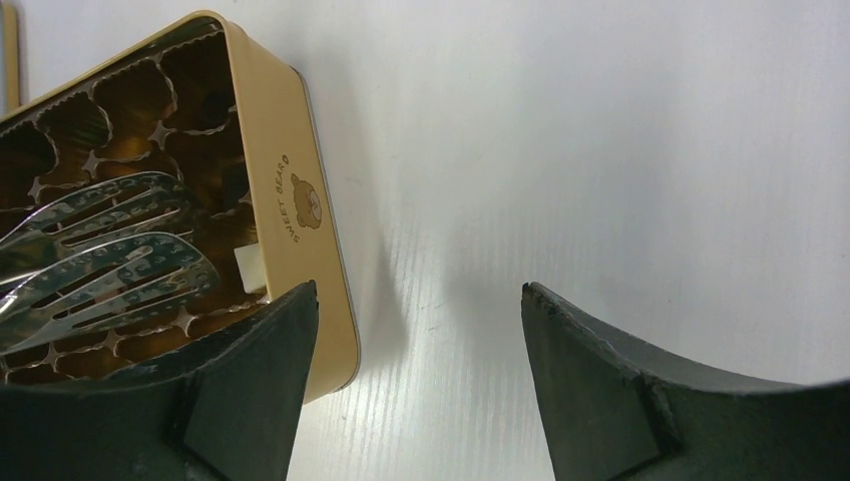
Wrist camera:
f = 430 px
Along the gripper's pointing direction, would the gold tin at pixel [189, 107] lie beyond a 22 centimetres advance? No
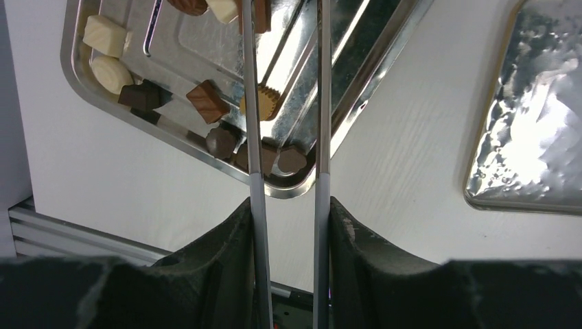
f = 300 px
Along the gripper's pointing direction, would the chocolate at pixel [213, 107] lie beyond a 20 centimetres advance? No
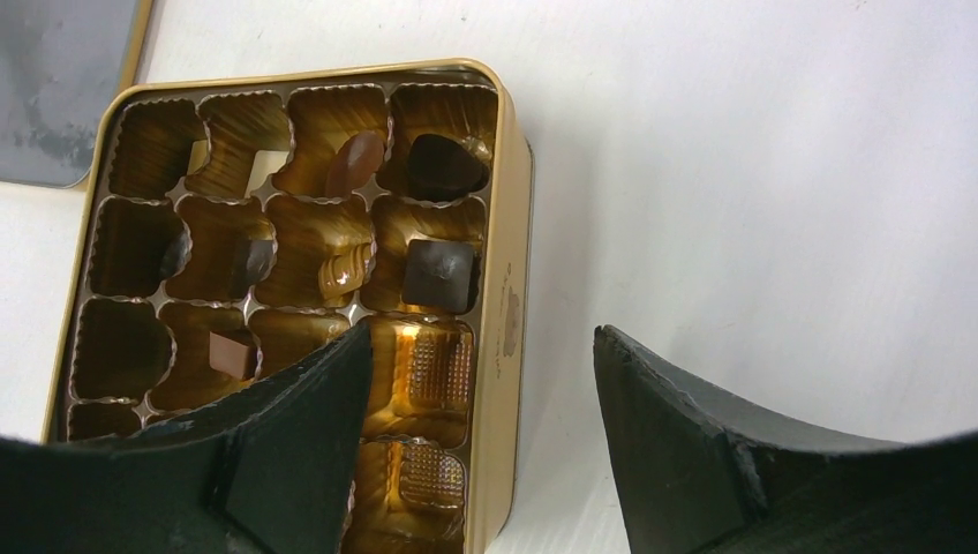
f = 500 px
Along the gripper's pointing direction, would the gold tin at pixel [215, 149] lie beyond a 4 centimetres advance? Yes
